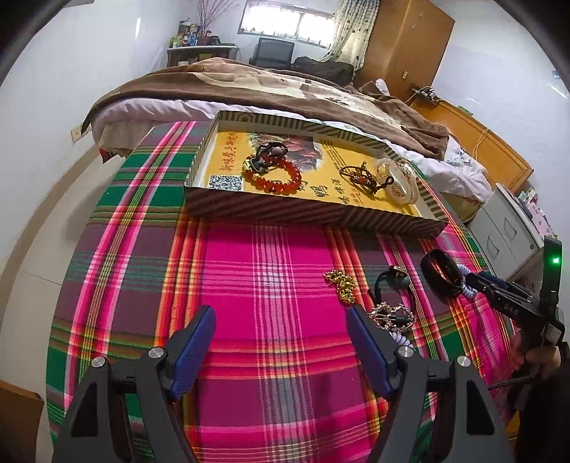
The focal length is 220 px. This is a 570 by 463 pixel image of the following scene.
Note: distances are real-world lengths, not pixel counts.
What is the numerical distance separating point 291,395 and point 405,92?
2491mm

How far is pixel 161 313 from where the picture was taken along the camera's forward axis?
13.2 centimetres

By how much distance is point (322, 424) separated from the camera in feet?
0.35

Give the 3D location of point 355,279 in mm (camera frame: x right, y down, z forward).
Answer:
(65, 27, 189)

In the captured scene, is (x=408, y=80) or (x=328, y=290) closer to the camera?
(x=328, y=290)

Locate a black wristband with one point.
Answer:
(440,272)

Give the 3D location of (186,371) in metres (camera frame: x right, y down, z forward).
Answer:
(-0.038, 0.049, 0.072)

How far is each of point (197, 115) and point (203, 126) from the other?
286 mm

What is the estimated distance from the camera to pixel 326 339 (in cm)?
14.8

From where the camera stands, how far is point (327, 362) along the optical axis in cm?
13.7

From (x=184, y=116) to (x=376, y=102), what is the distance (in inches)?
61.35

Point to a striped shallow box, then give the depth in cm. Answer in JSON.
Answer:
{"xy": [314, 213], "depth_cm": 20.2}

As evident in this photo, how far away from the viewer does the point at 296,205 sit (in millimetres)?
191

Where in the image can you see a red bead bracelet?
(274, 177)

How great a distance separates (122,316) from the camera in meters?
0.12

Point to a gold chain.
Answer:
(340, 281)

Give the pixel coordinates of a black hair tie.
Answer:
(388,281)

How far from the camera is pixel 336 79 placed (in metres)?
1.83

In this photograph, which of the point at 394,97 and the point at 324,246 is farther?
the point at 394,97

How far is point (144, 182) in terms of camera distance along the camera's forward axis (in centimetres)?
21.0

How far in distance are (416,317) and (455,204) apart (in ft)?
3.24

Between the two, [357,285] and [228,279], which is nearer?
[228,279]
